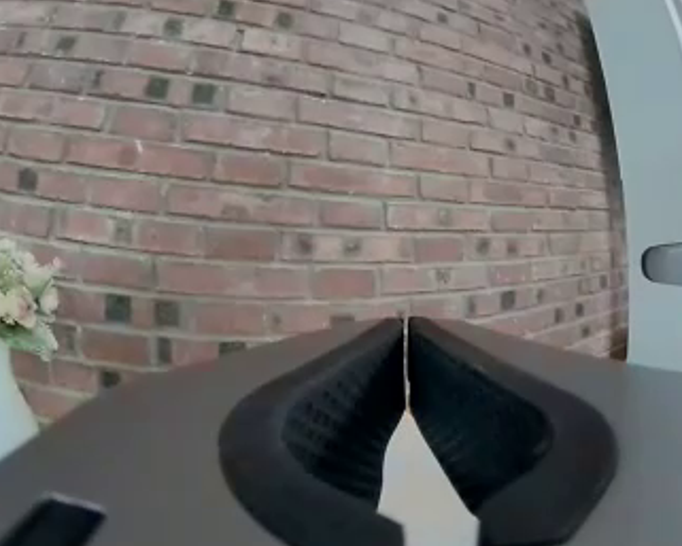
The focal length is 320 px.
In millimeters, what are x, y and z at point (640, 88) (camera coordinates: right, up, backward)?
(851, 465, -560)

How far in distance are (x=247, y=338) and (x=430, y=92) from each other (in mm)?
594

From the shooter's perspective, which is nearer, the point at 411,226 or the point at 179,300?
the point at 179,300

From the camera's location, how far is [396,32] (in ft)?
1.806

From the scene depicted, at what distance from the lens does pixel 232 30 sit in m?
0.477

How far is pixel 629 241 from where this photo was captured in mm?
704

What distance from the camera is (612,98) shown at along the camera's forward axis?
654 mm

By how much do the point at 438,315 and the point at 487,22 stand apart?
2.483 ft

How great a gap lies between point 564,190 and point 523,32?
484 mm

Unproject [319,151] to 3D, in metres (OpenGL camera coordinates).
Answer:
(-0.043, 0.211, -0.547)

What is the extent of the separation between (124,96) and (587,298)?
116.6 centimetres

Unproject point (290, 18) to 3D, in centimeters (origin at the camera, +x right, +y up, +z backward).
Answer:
(-12.2, 47.7, -49.5)

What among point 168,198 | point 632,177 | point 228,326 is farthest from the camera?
point 632,177

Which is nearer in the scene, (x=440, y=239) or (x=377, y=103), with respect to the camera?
(x=377, y=103)

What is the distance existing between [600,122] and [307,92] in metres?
0.946

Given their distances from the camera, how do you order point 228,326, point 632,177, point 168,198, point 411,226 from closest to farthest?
point 168,198
point 228,326
point 411,226
point 632,177

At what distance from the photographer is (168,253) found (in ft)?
1.685

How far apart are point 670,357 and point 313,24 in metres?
1.202

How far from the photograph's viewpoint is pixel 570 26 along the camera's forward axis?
690mm

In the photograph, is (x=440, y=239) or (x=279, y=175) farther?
(x=440, y=239)

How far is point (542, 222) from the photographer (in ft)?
2.290

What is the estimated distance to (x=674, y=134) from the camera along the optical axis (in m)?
0.509

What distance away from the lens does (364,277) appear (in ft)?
1.948
